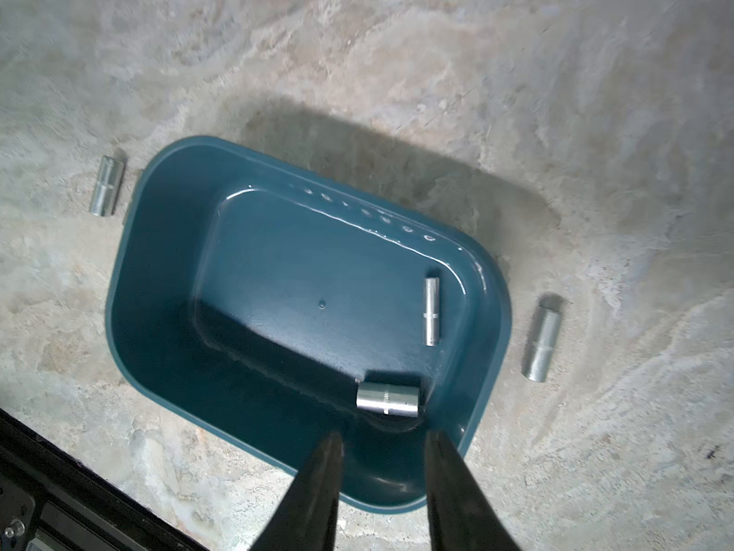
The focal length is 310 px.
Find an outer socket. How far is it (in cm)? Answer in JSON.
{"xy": [383, 398], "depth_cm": 22.7}
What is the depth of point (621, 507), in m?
0.22
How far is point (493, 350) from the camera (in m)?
0.17
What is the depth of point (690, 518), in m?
0.22
